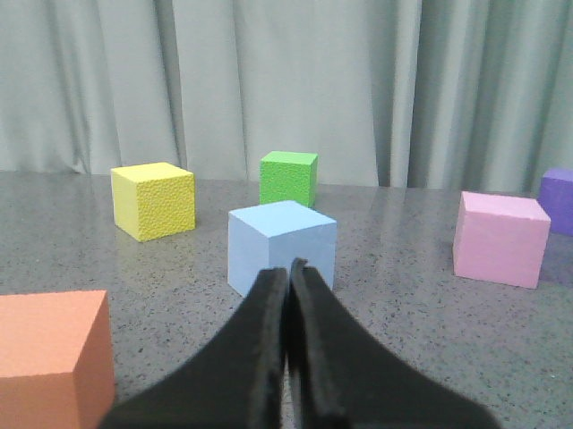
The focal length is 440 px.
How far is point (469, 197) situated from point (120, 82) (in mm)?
477

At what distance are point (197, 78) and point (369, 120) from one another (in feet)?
0.815

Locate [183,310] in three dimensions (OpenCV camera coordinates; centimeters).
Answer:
(-7.3, 8.2, 31.1)

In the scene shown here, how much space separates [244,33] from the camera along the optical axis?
60.7 centimetres

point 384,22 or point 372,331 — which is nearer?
point 372,331

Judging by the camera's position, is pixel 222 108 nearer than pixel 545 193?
No

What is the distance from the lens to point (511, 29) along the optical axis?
60.7 cm

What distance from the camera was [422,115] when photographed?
0.650 meters

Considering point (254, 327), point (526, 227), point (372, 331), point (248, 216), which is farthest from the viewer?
point (526, 227)

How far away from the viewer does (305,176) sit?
0.505 meters

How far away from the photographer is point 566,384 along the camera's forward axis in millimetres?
250

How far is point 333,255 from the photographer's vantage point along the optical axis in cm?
32.5

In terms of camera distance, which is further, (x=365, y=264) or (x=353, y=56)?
(x=353, y=56)

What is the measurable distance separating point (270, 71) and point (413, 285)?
38.1cm

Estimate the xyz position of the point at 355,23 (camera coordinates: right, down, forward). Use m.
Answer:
(0.091, -0.227, 0.585)

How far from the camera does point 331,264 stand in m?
0.326

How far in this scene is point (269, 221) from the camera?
31.5 centimetres

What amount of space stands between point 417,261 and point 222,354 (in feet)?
1.162

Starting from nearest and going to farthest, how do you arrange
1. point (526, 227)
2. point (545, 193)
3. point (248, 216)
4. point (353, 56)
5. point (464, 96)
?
point (248, 216)
point (526, 227)
point (545, 193)
point (353, 56)
point (464, 96)

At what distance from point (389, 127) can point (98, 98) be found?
16.57 inches

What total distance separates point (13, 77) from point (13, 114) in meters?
0.053

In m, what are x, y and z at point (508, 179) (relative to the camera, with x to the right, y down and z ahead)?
(0.326, -0.023, 0.652)

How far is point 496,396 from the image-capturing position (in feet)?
0.786
